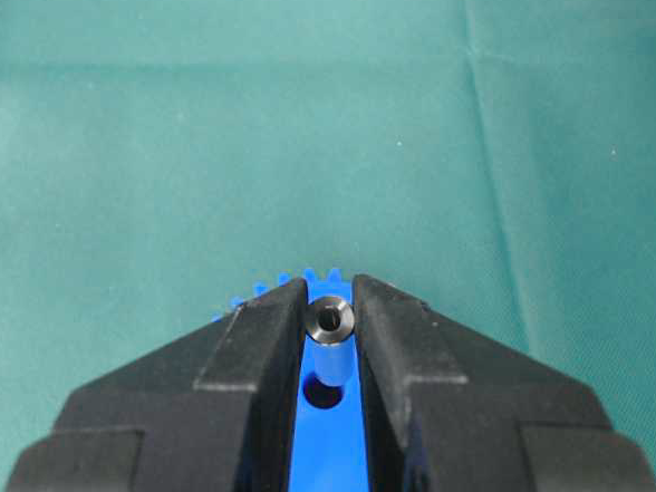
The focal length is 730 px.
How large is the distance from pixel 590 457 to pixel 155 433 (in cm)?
4.6

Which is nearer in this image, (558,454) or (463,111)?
(558,454)

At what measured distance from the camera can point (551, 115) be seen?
0.29 m

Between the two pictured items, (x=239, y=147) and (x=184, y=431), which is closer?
(x=184, y=431)

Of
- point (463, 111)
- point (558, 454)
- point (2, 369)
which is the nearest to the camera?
point (558, 454)

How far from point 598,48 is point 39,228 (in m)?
0.23

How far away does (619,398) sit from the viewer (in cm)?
25.4

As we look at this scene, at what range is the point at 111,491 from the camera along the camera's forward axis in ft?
0.23

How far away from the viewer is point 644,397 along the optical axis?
0.26 meters

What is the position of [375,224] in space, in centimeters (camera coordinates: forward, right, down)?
(27.2, 1.8, -0.8)

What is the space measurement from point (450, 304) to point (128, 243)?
120 millimetres

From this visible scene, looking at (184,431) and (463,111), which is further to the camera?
(463,111)

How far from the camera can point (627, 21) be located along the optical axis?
1.001 feet

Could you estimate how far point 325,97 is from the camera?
288 millimetres

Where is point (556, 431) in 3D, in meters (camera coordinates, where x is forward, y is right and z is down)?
(0.079, 0.025, 0.020)

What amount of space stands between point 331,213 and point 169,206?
0.06m

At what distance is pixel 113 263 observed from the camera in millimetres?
264

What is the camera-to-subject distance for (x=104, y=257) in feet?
0.87

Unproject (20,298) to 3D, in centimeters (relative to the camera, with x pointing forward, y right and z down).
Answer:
(25.8, -11.0, 1.9)

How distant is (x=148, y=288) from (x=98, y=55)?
0.328 ft

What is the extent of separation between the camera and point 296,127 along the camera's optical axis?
0.931ft

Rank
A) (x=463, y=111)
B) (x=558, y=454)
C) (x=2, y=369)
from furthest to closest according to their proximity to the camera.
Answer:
(x=463, y=111) → (x=2, y=369) → (x=558, y=454)
